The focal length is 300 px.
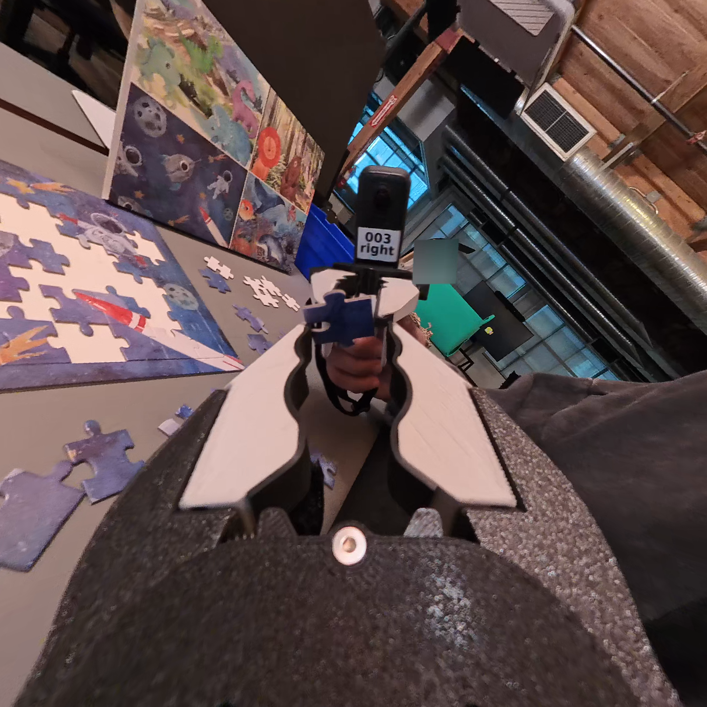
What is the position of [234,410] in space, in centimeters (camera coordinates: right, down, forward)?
(-3.4, 1.6, 8.4)

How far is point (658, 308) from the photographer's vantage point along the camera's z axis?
12.491ft

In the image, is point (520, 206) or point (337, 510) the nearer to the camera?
point (337, 510)

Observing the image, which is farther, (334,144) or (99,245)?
(334,144)

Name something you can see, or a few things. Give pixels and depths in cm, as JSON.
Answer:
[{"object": "picture box", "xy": [214, 153], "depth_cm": 35.9}, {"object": "grey table", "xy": [46, 413], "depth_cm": 14.4}]

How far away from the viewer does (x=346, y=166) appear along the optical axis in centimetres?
391.1

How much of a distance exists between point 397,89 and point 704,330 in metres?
4.344

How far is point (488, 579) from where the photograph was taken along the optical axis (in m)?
0.047

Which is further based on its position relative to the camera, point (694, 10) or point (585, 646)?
point (694, 10)

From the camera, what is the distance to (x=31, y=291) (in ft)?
0.584

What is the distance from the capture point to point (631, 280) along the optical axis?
3.859 m

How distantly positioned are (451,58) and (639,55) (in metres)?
3.318

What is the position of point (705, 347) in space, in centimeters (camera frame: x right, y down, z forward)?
(424.1, -7.8, 357.5)

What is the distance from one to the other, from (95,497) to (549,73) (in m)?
4.870

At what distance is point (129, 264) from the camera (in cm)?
25.5

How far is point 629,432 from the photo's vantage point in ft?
0.857

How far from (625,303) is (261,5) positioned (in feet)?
17.445

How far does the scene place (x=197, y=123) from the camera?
332 millimetres
